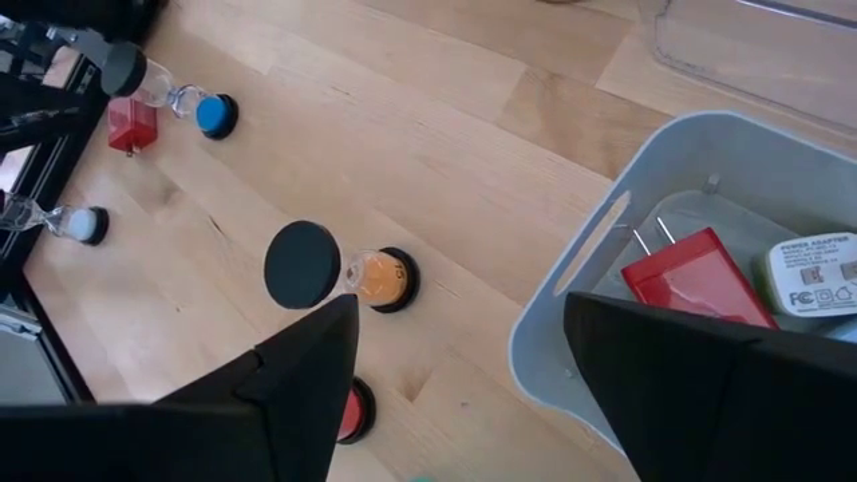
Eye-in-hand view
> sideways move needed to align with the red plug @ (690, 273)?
Right by 11.3 cm
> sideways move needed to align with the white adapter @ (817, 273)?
Right by 14.7 cm
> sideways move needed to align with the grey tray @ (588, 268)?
Right by 7.1 cm
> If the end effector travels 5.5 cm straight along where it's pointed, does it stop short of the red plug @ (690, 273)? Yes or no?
Yes
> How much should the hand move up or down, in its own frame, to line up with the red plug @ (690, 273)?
Down by 3.1 cm
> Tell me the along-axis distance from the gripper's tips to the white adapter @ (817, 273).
6.3 cm
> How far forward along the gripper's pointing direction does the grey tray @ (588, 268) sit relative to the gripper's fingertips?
10.5 cm
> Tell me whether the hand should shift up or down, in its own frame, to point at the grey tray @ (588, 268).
Down
